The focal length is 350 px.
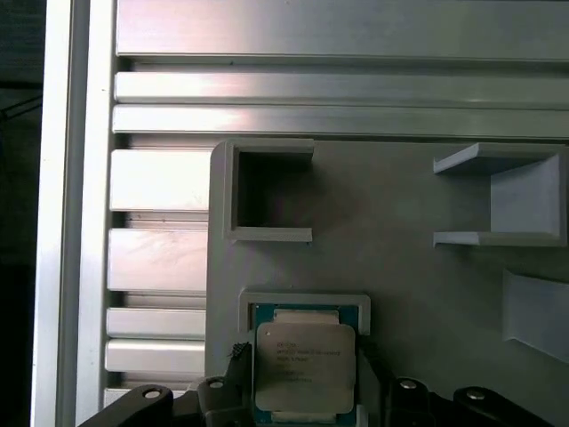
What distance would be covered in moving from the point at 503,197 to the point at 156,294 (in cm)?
17.1

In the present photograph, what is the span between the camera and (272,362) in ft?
0.49

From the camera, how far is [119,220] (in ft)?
0.59

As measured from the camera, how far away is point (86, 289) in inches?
6.93

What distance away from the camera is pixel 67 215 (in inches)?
7.00

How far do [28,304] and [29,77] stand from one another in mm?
680

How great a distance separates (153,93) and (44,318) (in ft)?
0.41

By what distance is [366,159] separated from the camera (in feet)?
0.56

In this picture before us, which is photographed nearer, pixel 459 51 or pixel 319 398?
pixel 319 398

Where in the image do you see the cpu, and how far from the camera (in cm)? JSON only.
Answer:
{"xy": [304, 359], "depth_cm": 15.0}

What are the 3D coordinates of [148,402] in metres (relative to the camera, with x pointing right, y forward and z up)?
(-0.038, 0.099, -0.053)

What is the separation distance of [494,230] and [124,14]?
213mm

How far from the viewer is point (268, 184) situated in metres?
0.17

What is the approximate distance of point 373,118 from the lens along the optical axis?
177mm

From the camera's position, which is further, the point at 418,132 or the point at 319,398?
the point at 418,132

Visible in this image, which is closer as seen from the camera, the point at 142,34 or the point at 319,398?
the point at 319,398

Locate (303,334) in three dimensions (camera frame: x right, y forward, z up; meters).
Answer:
(0.009, 0.151, -0.051)

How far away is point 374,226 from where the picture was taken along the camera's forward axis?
0.17 metres
